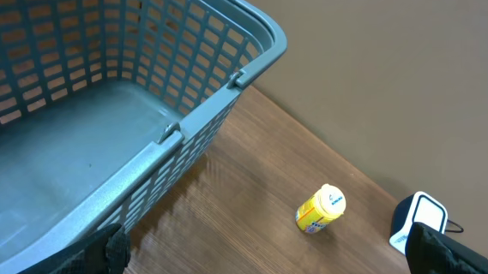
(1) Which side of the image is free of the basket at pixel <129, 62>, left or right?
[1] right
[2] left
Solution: 1
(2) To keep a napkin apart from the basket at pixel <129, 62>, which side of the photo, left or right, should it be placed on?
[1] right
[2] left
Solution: 1
